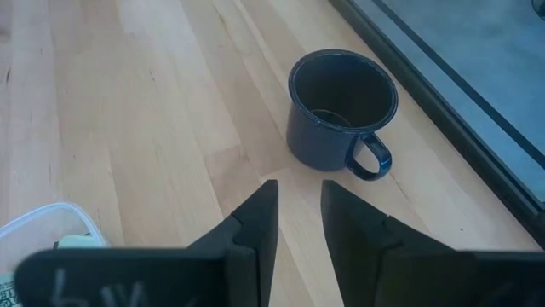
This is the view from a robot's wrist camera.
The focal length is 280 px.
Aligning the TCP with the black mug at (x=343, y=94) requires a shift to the right.
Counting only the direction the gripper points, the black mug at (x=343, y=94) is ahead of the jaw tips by 8.8 inches.
